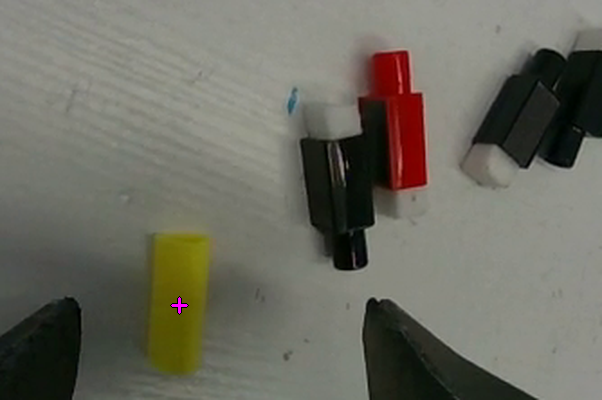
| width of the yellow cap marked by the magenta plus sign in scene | 13 mm |
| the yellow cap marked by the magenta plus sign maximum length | 32 mm |
